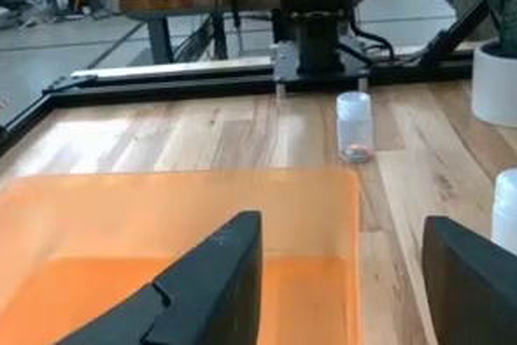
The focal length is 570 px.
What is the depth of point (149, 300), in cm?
7.2
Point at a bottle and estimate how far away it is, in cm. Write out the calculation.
Pixel: (354, 100)
Edge pixels: (354, 91), (354, 161)
Size in the image = 161 - 91 = 70 px
True size ~ 6.8 cm
Distance = focal length * true size / size in the image = 570 * 6.8 / 70 = 55.4 cm
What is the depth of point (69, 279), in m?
0.41
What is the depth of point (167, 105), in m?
0.75
